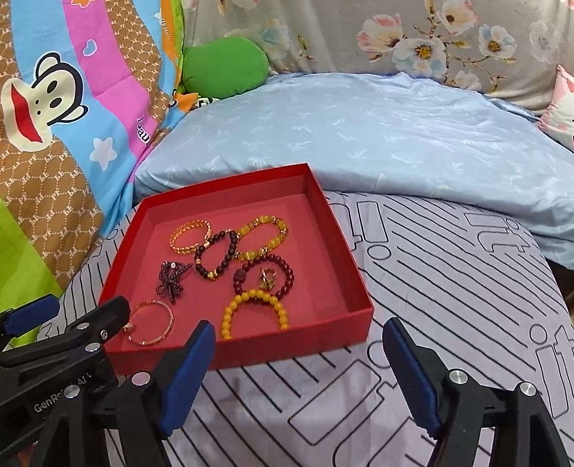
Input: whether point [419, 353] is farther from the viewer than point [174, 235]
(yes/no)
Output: No.
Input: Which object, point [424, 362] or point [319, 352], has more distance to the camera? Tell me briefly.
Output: It's point [319, 352].
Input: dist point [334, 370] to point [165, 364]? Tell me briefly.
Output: About 147 millimetres.
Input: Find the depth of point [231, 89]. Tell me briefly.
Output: Around 848 millimetres.
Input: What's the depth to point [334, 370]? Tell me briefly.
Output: It's about 186 millimetres away.
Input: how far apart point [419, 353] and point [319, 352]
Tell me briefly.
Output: 133 millimetres or so.
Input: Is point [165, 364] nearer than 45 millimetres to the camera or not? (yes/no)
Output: No.
